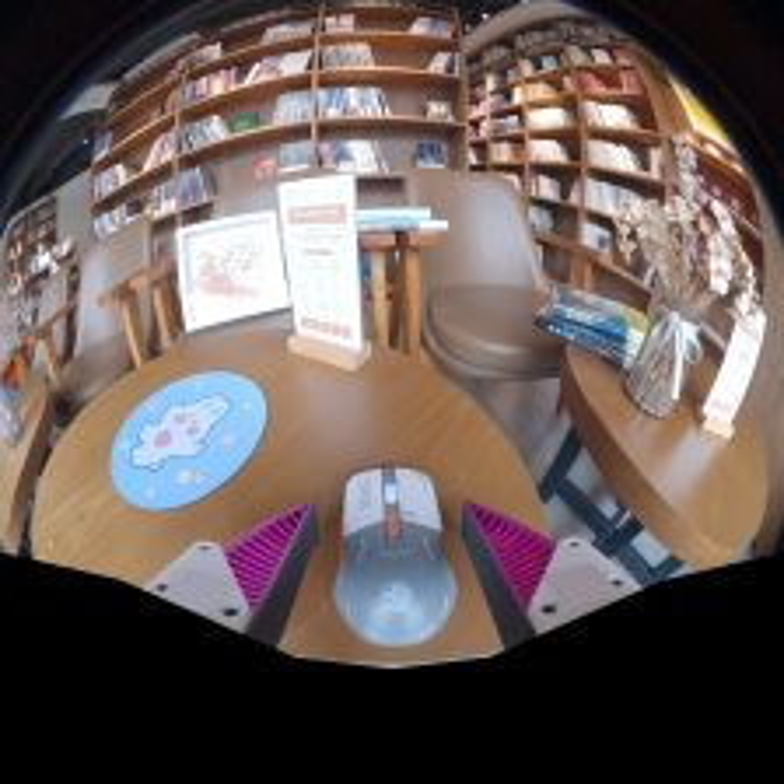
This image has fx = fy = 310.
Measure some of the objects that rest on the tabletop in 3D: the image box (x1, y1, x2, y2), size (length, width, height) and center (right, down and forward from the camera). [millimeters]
1. gray computer mouse: [332, 469, 455, 648]; [120, 66, 41]; [0, 95, 166] mm

